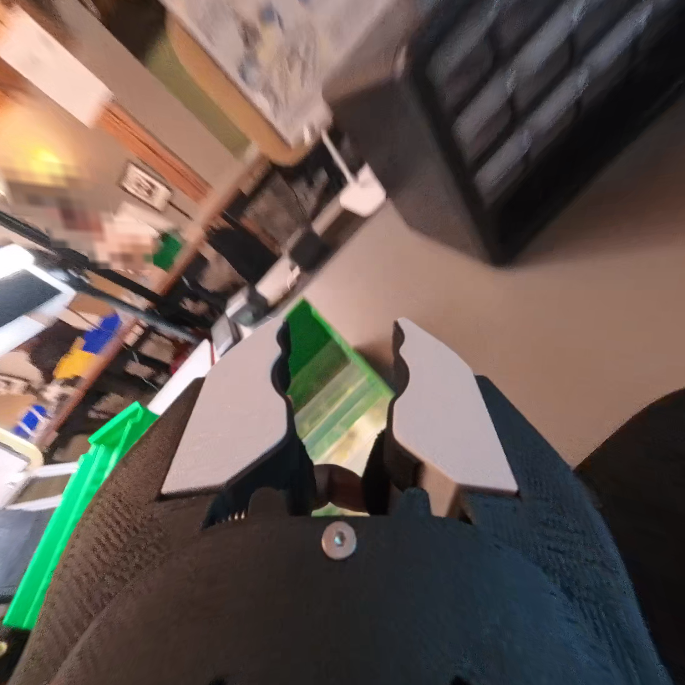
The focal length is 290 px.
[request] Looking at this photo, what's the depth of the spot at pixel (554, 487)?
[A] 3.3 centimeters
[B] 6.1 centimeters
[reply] B
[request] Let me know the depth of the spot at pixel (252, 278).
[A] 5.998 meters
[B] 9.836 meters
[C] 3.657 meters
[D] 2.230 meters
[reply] D
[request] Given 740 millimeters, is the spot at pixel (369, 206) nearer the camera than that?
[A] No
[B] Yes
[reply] B
